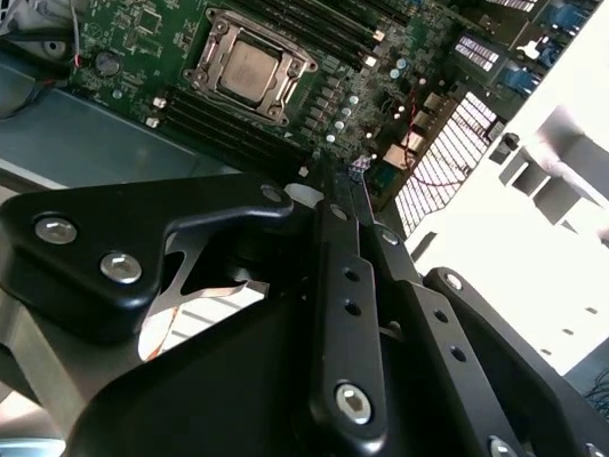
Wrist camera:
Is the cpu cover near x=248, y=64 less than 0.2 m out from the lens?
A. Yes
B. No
B
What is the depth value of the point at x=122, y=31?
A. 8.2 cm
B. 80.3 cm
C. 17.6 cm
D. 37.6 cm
D
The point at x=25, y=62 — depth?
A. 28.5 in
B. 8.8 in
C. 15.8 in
C
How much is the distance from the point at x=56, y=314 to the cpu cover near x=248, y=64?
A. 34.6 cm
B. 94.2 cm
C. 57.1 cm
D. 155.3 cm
A
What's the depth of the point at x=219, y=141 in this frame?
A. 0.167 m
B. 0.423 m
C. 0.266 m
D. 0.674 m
B
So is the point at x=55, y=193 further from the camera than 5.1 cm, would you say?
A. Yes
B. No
A
